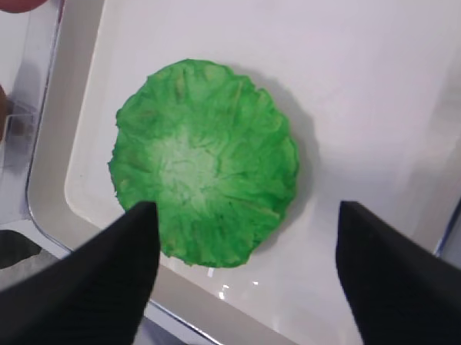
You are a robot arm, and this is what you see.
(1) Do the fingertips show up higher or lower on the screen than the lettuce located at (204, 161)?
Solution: lower
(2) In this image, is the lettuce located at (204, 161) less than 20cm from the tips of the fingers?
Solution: yes
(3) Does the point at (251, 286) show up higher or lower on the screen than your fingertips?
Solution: lower
